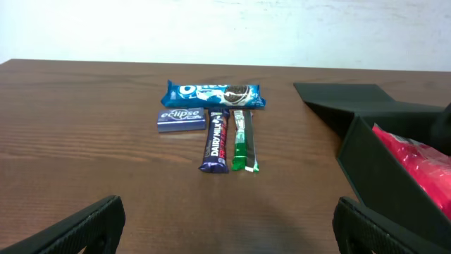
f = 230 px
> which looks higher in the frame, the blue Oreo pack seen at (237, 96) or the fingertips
the blue Oreo pack seen at (237, 96)
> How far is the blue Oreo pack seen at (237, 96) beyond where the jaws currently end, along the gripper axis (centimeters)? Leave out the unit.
32.1
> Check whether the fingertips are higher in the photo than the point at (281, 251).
yes
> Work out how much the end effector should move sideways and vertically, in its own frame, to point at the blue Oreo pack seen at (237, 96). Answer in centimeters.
right by 1.7 / down by 5.8
